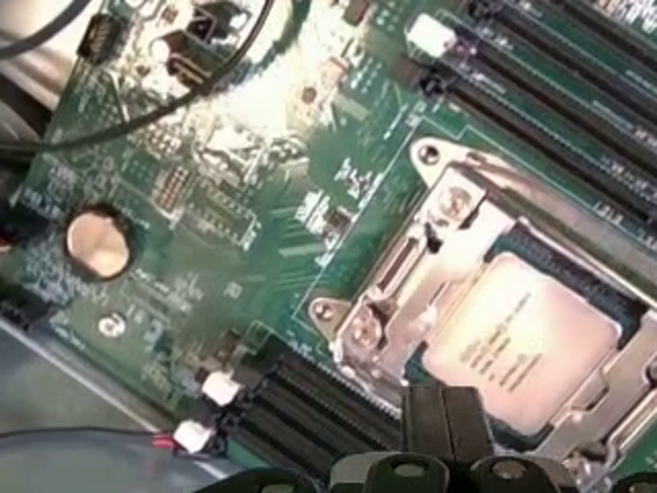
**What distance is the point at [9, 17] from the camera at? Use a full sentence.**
The point at [9, 17] sits 0.244 m from the camera.

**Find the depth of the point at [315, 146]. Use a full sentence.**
From the lens, the point at [315, 146] is about 0.215 m away.

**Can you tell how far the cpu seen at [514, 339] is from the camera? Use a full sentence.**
The cpu seen at [514, 339] appears at a camera distance of 0.209 m.

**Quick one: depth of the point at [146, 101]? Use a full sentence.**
The depth at the point at [146, 101] is 0.225 m.

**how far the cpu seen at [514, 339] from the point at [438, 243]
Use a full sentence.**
Between the cpu seen at [514, 339] and the point at [438, 243], the distance is 0.032 m.

